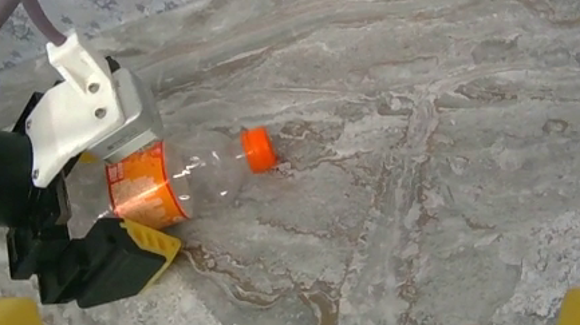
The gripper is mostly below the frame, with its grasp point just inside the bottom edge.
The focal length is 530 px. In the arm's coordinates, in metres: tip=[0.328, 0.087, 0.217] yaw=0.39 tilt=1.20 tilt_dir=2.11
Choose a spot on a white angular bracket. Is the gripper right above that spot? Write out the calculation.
White angular bracket: at (86, 114)
Going straight down, the gripper lands: below the image
Error right in the image ≈ -0.149 m
Error up in the image ≈ 0.159 m
Image right, in the arm's axes = (cos(yaw), sin(yaw)) = (cos(0.39), sin(0.39)) = (0.925, 0.380)
Image up, in the arm's axes = (-sin(yaw), cos(yaw)) = (-0.380, 0.925)
Move = error right · image right + error up · image up = -0.149 · (0.925, 0.380) + 0.159 · (-0.380, 0.925) = (-0.198, 0.090) m
Goal = tip + move = (0.328, 0.087) + (-0.198, 0.090) = (0.130, 0.177) m
Distance to move = √((-0.198)² + 0.090²) = 0.217 m
Lined up (within 0.02 m)? 0.217 ≥ 0.02, so no
